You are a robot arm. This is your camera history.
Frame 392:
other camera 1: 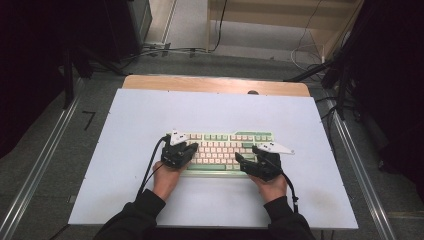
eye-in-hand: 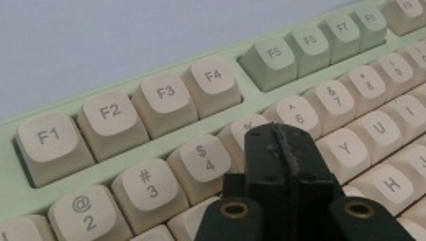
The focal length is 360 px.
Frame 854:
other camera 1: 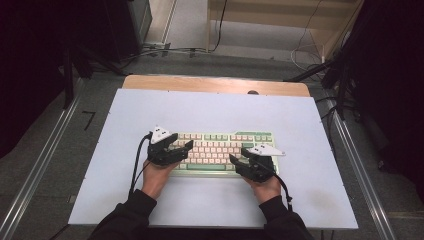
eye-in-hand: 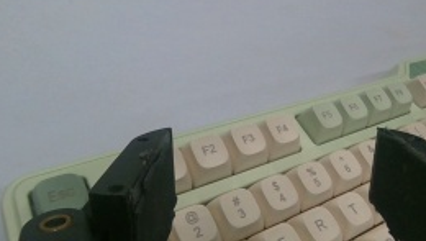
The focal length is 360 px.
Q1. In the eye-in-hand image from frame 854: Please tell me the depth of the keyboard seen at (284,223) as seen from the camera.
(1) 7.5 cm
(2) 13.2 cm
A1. (2) 13.2 cm

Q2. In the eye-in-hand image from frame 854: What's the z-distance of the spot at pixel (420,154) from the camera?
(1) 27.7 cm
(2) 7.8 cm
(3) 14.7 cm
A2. (2) 7.8 cm

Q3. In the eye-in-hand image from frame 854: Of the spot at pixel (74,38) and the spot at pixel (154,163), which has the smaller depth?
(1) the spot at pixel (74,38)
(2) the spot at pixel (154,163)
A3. (2) the spot at pixel (154,163)

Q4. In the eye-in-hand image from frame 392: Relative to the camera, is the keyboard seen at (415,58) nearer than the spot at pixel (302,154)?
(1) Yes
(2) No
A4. (2) No

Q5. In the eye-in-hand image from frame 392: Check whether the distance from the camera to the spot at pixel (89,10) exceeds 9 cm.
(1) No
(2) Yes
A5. (2) Yes

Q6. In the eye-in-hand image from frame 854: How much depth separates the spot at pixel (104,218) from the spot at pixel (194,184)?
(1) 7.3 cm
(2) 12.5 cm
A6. (1) 7.3 cm

